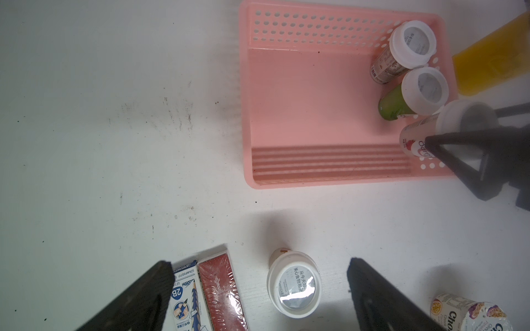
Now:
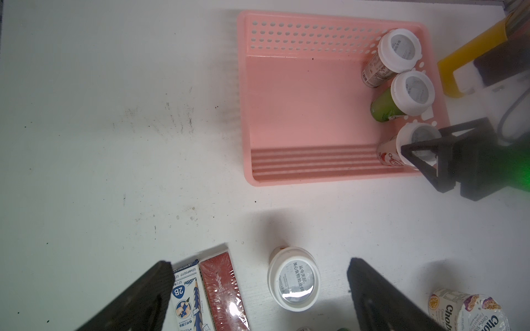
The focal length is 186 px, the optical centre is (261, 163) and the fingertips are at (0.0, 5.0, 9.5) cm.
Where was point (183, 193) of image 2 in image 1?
[181, 192]
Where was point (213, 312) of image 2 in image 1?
[211, 313]
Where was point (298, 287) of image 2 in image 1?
[298, 291]
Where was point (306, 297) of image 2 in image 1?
[306, 302]
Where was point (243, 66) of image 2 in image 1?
[245, 59]
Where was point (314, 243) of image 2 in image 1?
[316, 246]
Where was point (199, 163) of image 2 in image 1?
[198, 161]
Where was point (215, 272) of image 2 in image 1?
[214, 273]
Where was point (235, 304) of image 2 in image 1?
[234, 305]
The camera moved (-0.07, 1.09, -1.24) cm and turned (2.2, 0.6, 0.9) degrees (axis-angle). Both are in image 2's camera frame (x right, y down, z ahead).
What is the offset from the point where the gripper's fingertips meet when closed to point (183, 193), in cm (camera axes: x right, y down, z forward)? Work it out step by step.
In image 1: (181, 192)
Lens distortion: small
Corrected for the turn = (181, 192) rotated by (-2.2, -0.6, -0.9) degrees = (179, 201)
Shift in y = 201 − 193 = 8 px, too small to triangulate
Depth by eye ≈ 30.9 cm
Right of the camera ≈ -13.1 cm
Down from the camera ≈ 4.8 cm
Offset = (right, down, depth) − fingertips = (-13.1, 4.8, 30.9) − (0.0, 5.0, 9.5) = (-13.1, -0.2, 21.4) cm
Would closing now pinch that exact spot? no
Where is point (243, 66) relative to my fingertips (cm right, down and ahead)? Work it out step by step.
In image 1: (245, 59)
Lens distortion: small
Corrected for the turn = (245, 59) rotated by (-2.2, -0.6, -0.9) degrees = (242, 68)
Shift in y = 68 − 66 = 2 px, too small to triangulate
Depth by eye ≈ 27.4 cm
Right of the camera ≈ -2.6 cm
Down from the camera ≈ -13.3 cm
Offset = (right, down, depth) − fingertips = (-2.6, -13.3, 27.4) − (0.0, 5.0, 9.5) = (-2.6, -18.3, 17.9) cm
Would closing now pinch that exact spot? no
